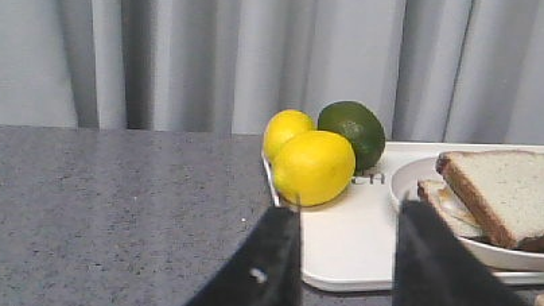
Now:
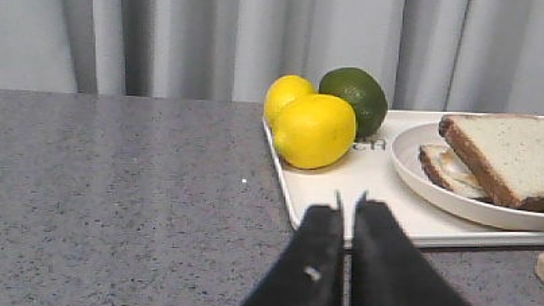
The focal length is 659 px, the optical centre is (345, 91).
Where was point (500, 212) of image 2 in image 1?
[497, 253]
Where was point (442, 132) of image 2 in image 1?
[439, 170]
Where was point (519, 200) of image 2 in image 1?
[516, 240]
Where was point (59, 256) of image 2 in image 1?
[60, 303]
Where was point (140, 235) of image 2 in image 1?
[140, 279]
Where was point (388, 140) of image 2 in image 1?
[387, 174]
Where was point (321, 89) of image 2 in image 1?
[319, 125]
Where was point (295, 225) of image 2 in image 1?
hidden
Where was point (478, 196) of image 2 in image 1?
[476, 235]
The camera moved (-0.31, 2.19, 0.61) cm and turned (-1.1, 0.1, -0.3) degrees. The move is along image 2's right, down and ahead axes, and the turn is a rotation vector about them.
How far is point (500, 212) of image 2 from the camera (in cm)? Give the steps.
In image 1: (497, 253)
Lens distortion: small
Corrected for the turn = (497, 253) rotated by (1.1, -0.1, 0.3) degrees = (494, 240)
Shift in y = 240 − 212 = 28 px
Pixels from centre = 240 − 91 = 149 px
Depth = (focal length × move down − pixels from centre × move ahead) ÷ shift = (659 × 2.19 − 149 × 0.61) ÷ 28 = (1443.21 − 90.89) ÷ 28 = 1352.32 ÷ 28 = 48.3 cm
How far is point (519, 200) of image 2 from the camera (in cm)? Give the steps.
In image 1: (516, 240)
Lens distortion: small
Corrected for the turn = (516, 240) rotated by (1.1, -0.1, 0.3) degrees = (513, 228)
Shift in y = 228 − 200 = 28 px
Pixels from centre = 228 − 91 = 137 px
Depth = (focal length × move down − pixels from centre × move ahead) ÷ shift = (659 × 2.19 − 137 × 0.61) ÷ 28 = (1443.21 − 83.57) ÷ 28 = 1359.64 ÷ 28 = 48.6 cm
